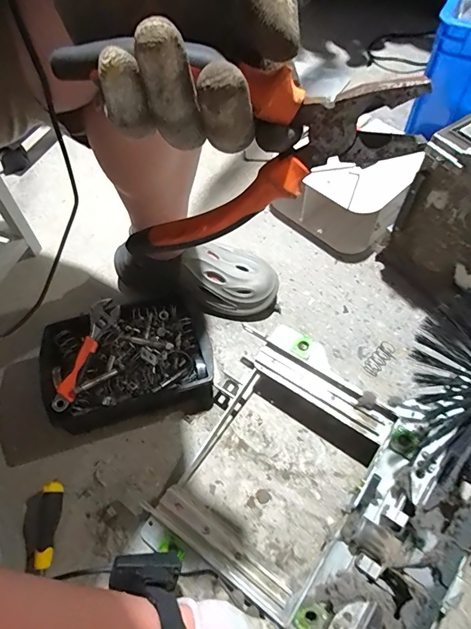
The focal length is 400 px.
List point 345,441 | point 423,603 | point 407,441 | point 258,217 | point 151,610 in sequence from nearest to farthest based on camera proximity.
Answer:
point 151,610 → point 423,603 → point 407,441 → point 345,441 → point 258,217

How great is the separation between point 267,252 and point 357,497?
46.9 centimetres

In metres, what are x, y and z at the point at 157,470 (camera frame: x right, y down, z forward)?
(-0.116, 0.233, 0.587)

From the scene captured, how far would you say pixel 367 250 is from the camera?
78.6 centimetres

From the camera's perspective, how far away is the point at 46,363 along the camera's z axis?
608 mm

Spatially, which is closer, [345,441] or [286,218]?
[345,441]

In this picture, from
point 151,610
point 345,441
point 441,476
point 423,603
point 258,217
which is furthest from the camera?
point 258,217

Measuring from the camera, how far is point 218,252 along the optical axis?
68.8 cm

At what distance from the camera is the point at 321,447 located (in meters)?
0.596

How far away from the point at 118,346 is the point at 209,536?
0.306 metres

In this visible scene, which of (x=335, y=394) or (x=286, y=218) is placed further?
(x=286, y=218)

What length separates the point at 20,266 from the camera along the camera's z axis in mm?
793

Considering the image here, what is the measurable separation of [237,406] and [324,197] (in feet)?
1.315

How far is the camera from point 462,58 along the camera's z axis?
26.18 inches

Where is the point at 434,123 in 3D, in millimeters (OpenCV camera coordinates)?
(388, -373, 784)

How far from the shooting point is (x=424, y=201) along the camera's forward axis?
0.621 metres

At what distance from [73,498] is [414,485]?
0.462m

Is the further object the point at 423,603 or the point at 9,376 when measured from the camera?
the point at 9,376

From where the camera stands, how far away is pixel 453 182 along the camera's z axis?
562 mm

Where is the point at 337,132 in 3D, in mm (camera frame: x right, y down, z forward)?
(42, -75, 164)

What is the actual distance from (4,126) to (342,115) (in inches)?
15.19

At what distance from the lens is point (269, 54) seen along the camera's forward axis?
5.66 inches

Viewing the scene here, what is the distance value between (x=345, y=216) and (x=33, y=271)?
2.036 ft
